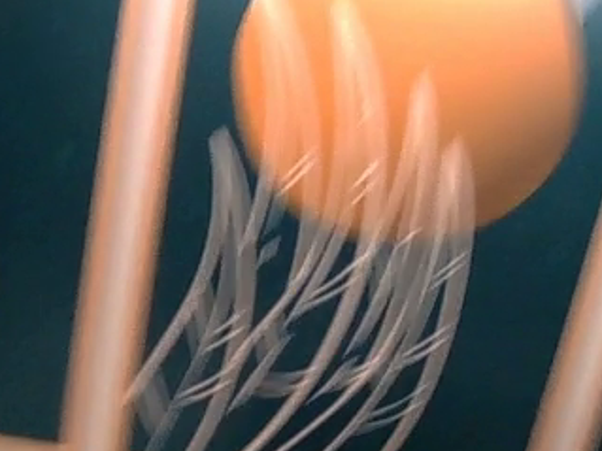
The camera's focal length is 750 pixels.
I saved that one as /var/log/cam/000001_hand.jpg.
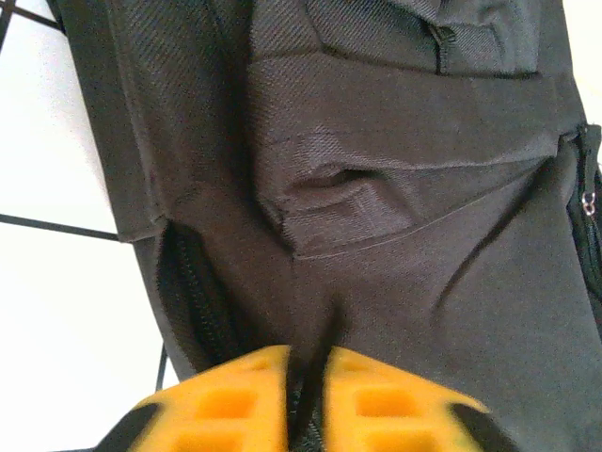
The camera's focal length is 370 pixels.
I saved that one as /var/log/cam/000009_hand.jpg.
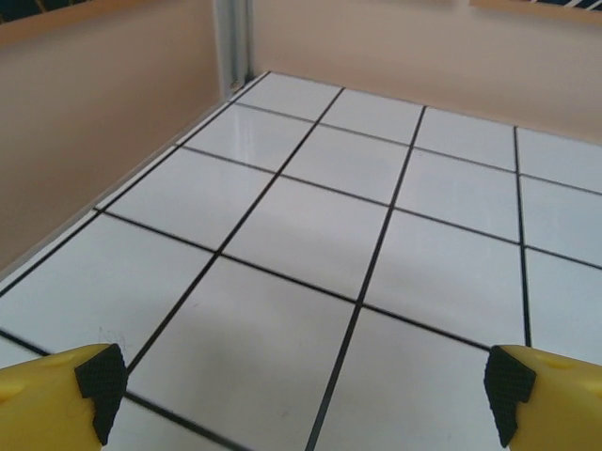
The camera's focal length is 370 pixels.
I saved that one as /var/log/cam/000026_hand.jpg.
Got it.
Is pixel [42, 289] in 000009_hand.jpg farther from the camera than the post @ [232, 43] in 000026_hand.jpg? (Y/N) N
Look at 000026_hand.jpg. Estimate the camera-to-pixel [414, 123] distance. 402 millimetres
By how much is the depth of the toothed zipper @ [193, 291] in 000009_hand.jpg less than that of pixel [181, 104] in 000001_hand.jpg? 405 millimetres
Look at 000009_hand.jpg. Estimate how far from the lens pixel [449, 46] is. 157 millimetres
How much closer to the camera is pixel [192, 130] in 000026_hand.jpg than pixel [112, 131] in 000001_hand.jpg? 135 millimetres
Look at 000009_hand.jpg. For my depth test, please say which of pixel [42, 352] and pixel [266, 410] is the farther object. pixel [42, 352]
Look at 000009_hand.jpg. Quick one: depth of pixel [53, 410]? 166 millimetres
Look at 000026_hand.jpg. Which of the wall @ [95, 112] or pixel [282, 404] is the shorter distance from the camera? pixel [282, 404]
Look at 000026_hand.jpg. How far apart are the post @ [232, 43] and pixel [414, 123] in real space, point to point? 253 millimetres
